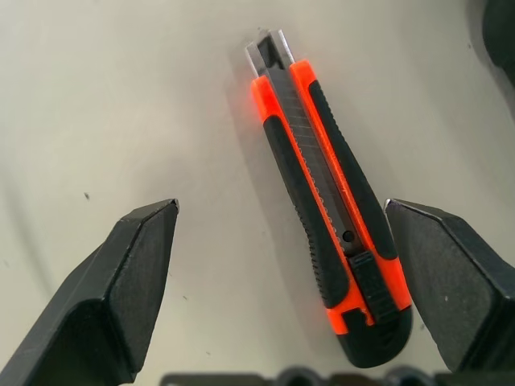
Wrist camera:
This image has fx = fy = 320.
- longest side of the knife near <327, 201> (millimeters): 138
- viewer distance to the knife near <327, 201> (millimeters): 122
- estimated width of the knife near <327, 201> (millimeters): 30
